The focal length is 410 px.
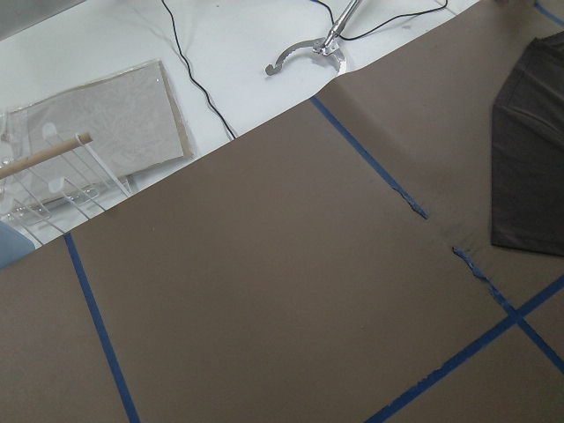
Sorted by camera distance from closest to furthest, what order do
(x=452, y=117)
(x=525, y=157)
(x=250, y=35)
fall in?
(x=525, y=157) < (x=452, y=117) < (x=250, y=35)

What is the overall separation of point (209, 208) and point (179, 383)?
0.220m

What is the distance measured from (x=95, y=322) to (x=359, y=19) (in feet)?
2.473

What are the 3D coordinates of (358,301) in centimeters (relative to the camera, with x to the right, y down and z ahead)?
(8.7, 10.1, 47.0)

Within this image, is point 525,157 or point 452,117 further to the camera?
point 452,117

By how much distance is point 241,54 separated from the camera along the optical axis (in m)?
0.845

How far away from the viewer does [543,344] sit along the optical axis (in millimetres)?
425

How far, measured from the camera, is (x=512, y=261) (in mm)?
471

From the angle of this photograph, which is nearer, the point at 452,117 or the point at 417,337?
the point at 417,337

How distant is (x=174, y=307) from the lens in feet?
1.614

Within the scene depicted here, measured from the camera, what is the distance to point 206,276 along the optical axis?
0.507 metres

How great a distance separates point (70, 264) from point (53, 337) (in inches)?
3.67

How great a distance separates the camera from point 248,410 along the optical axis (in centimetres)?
42.9

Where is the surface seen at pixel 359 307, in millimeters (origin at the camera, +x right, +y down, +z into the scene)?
(88, 107, 466)

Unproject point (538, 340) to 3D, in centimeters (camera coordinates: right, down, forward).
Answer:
(26.8, 13.3, 42.8)

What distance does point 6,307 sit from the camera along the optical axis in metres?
0.518

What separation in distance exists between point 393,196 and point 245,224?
0.195 m

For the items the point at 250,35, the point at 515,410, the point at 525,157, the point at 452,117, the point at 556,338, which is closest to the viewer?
the point at 515,410

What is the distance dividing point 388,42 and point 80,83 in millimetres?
638

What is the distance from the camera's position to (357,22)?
85.2 centimetres

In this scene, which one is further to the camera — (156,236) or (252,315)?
(156,236)

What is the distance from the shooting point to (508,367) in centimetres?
41.9

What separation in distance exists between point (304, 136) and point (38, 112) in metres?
0.577
